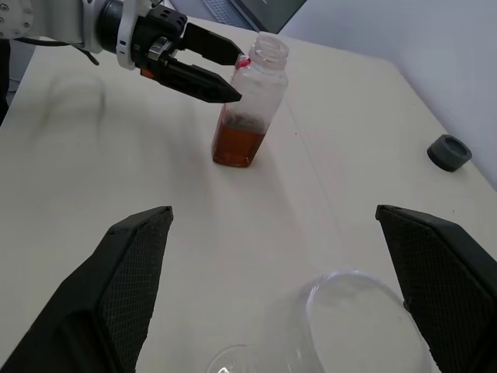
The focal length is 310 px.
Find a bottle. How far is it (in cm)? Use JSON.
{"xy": [259, 77], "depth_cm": 31.0}
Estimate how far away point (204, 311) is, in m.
0.280
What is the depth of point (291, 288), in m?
0.321
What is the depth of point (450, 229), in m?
0.073
